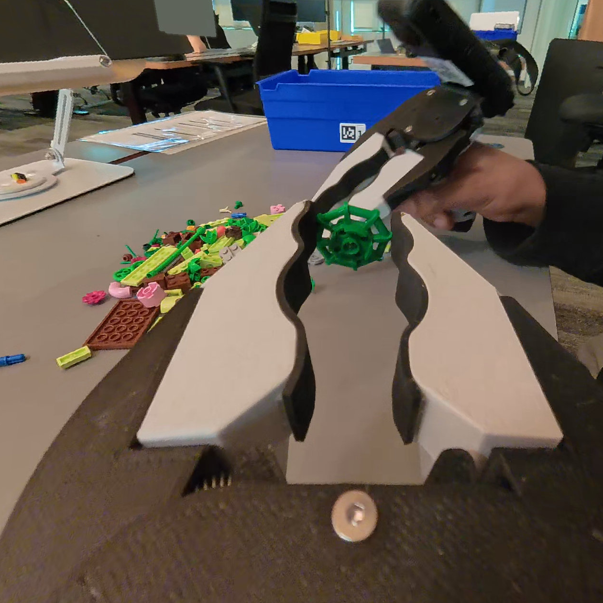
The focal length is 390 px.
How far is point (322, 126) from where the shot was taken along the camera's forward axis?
1.874ft

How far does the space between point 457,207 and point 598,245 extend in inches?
4.51

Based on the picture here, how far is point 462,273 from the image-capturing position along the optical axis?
0.095 meters

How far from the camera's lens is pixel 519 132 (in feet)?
10.439

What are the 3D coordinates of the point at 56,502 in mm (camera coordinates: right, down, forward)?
(-33, 27, 65)

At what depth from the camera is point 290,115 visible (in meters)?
0.574

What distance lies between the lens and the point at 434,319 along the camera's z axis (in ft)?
0.276

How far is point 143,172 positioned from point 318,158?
0.808 feet

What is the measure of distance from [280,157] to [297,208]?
19.87 inches

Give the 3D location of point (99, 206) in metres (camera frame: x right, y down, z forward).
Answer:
(-0.220, -0.115, 0.466)

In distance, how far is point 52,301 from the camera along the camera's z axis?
1.056 ft

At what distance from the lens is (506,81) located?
242 mm

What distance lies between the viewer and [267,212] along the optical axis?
42.9cm

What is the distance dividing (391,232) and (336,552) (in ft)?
0.327
